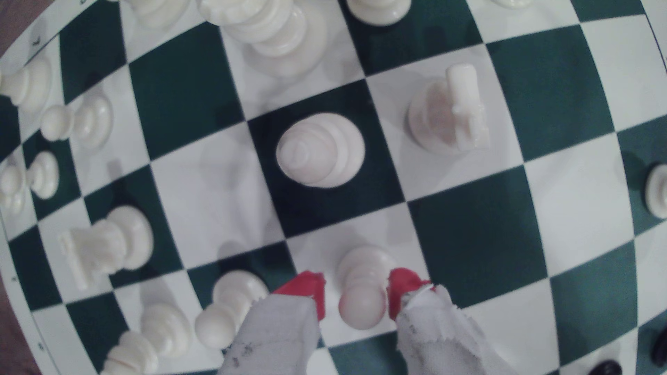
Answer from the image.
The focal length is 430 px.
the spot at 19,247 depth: 5.5 in.
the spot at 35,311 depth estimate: 5.7 in.
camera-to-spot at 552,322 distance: 4.8 in.
